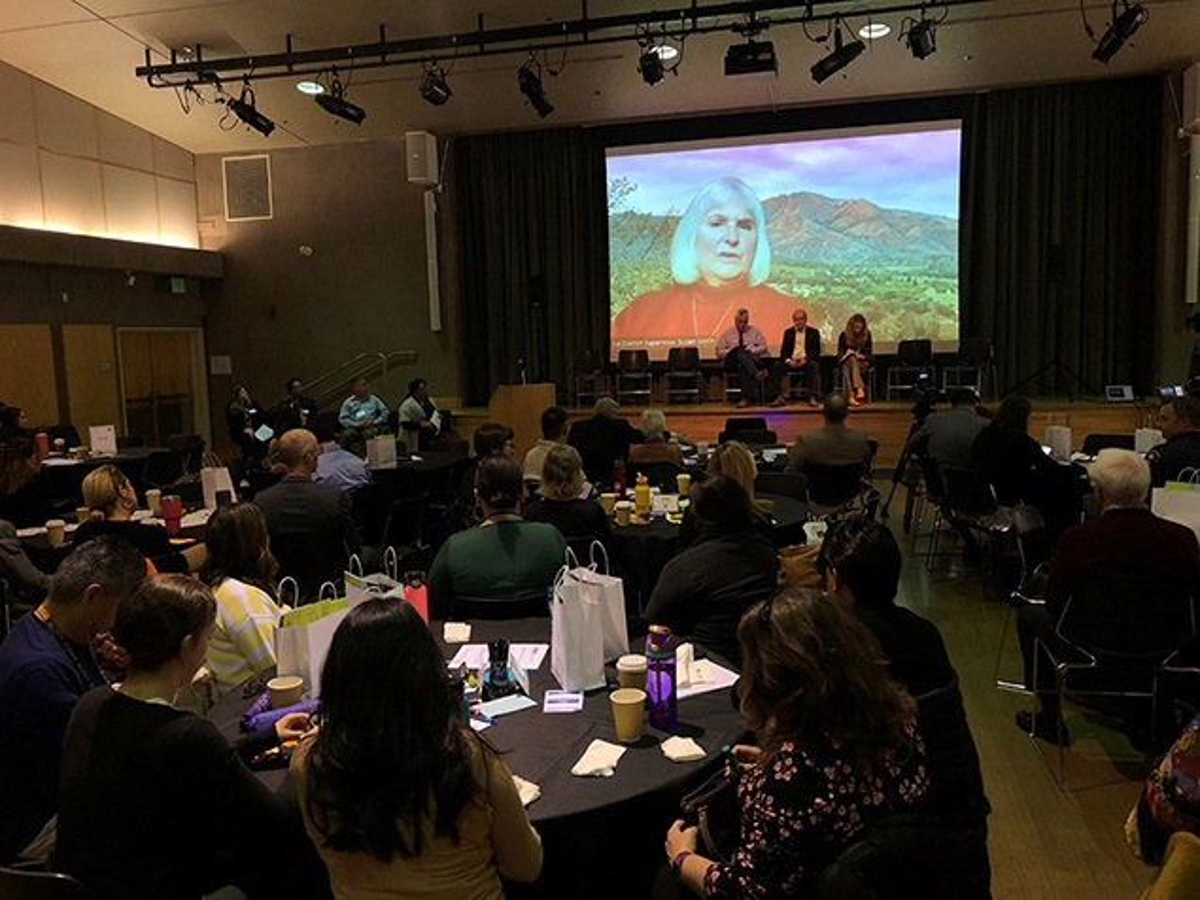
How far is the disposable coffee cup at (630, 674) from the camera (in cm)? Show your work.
Edge pixels: (631, 653), (631, 688)
True size ≈ 9.4 cm
Apparent size = 688 − 653 = 35 px
Focal length ≈ 910 px
Distance = focal length × true size / apparent size = 910 × 9.4 / 35 = 244.4 cm
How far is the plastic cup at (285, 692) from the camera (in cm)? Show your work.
Edge pixels: (267, 692), (304, 692)
True size ≈ 9.9 cm
Apparent size = 304 − 267 = 37 px
Distance = focal length × true size / apparent size = 910 × 9.9 / 37 = 243.5 cm
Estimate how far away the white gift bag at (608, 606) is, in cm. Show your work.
Edge pixels: (587, 545), (627, 653)
True size ≈ 34.2 cm
Apparent size = √((627 − 587)² + (653 − 545)²) = 115 px
Distance = focal length × true size / apparent size = 910 × 34.2 / 115 = 270.6 cm
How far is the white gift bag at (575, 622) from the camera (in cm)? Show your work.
Edge pixels: (574, 570), (579, 692)
True size ≈ 34.0 cm
Apparent size = √((579 − 574)² + (692 − 570)²) = 122 px
Distance = focal length × true size / apparent size = 910 × 34.0 / 122 = 253.6 cm
